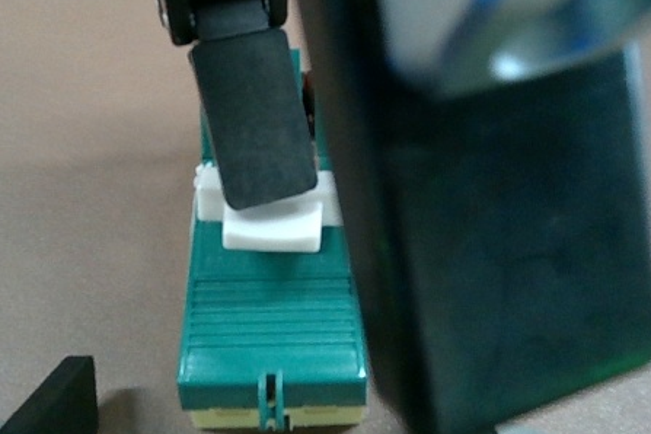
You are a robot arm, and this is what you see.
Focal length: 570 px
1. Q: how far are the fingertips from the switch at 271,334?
4.2 cm
